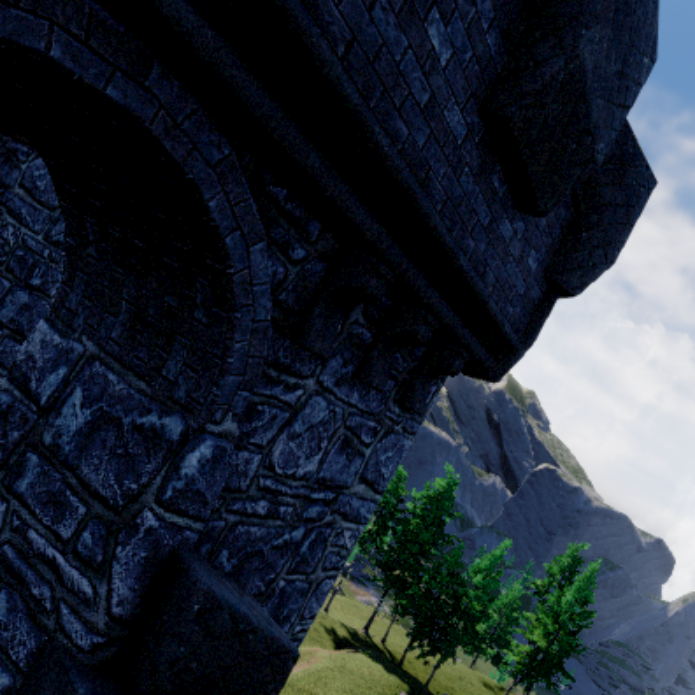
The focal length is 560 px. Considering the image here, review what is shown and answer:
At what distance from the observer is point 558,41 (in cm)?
409

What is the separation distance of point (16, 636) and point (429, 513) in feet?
127

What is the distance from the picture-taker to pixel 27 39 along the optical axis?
2547 millimetres

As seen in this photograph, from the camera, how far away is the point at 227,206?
3481 millimetres

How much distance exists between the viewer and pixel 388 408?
5942mm

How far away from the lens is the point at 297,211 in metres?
4.00

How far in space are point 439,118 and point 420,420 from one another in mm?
3615

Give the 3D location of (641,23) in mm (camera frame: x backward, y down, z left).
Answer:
(-4543, -2590, -2395)

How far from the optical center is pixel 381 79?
11.3ft

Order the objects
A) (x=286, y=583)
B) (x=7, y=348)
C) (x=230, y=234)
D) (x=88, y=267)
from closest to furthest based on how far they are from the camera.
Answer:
(x=230, y=234), (x=88, y=267), (x=286, y=583), (x=7, y=348)

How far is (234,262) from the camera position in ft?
12.0

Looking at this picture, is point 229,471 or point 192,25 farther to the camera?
point 229,471

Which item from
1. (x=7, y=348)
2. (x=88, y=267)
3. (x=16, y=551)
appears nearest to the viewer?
(x=16, y=551)

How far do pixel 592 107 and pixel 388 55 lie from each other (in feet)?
6.63

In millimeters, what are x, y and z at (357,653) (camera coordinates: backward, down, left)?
(-32697, 18764, -666)

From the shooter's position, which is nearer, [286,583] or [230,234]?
[230,234]

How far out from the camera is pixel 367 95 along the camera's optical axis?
340 centimetres

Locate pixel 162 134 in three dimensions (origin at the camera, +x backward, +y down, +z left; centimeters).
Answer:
(-306, -102, 88)

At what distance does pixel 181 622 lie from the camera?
12.0ft

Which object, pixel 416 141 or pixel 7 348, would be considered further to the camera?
pixel 7 348

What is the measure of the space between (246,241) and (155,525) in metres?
2.01

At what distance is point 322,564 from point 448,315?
3136 millimetres

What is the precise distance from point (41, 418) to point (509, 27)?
4.63 m
